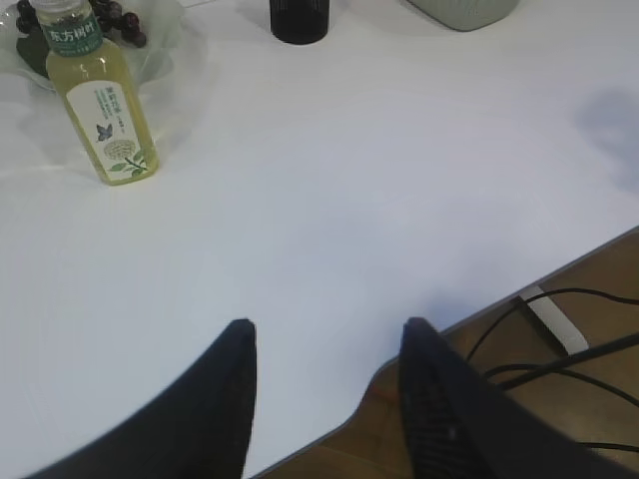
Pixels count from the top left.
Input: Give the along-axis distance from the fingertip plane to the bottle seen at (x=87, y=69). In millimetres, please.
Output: 317 millimetres
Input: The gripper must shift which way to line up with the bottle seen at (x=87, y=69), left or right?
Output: left
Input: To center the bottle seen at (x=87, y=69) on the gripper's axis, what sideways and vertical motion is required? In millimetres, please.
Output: left by 193 millimetres, then up by 45 millimetres
